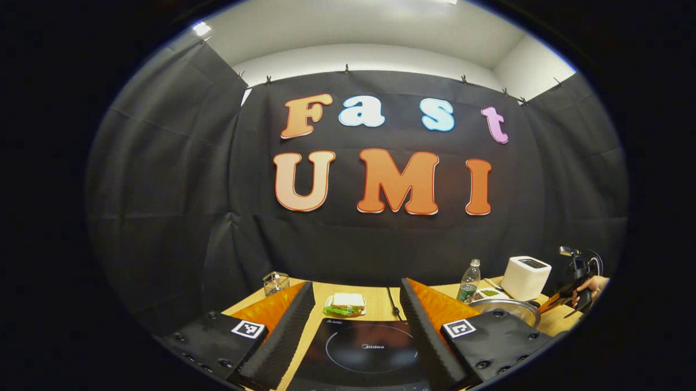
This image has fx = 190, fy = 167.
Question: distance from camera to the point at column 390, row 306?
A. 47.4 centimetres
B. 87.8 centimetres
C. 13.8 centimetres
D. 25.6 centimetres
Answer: A. 47.4 centimetres

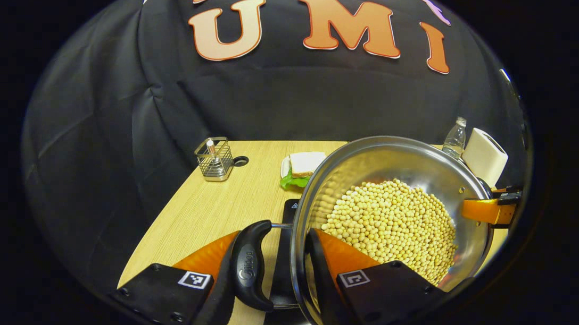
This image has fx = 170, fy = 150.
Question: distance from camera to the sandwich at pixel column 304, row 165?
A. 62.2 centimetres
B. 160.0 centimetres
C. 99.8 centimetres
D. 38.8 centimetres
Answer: D. 38.8 centimetres

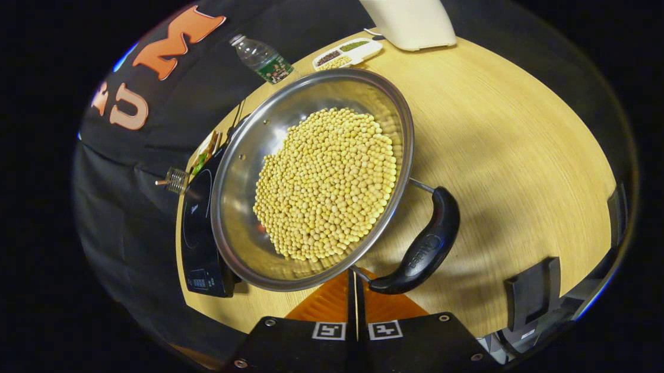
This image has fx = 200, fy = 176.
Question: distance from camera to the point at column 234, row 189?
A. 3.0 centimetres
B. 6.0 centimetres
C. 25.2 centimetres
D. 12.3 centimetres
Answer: C. 25.2 centimetres

